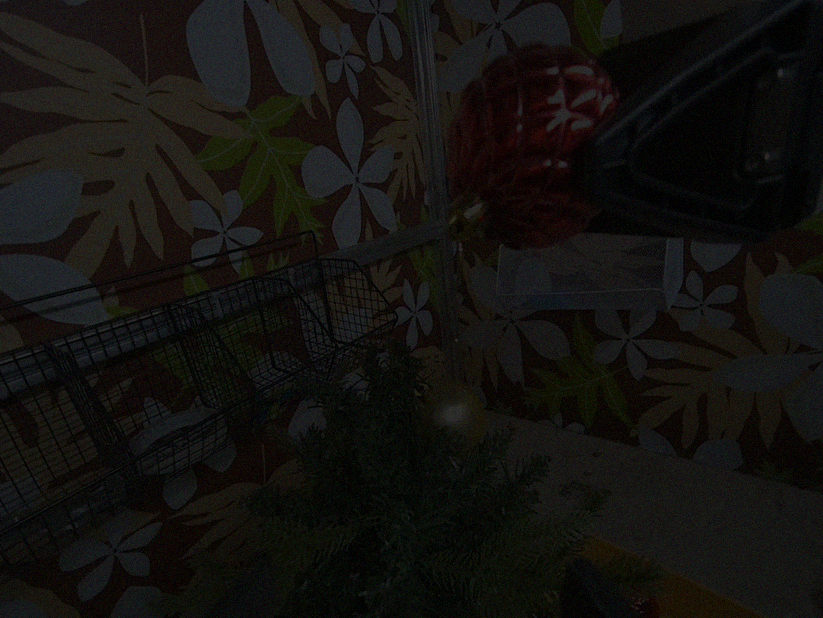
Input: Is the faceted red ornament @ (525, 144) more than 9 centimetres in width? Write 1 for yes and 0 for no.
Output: 0
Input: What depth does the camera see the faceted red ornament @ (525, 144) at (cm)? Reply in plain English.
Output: The camera is separated from the faceted red ornament @ (525, 144) by 11.0 centimetres.
